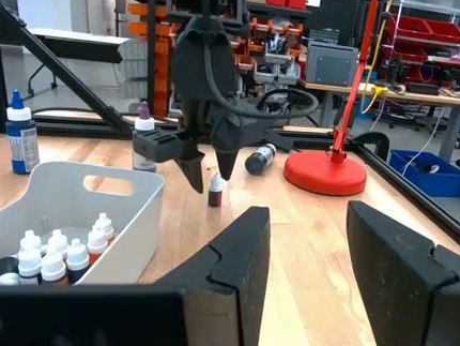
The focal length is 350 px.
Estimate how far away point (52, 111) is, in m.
0.747
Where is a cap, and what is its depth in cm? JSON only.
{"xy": [77, 254], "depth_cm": 29.2}
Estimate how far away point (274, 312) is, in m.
0.310
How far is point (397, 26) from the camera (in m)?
4.572
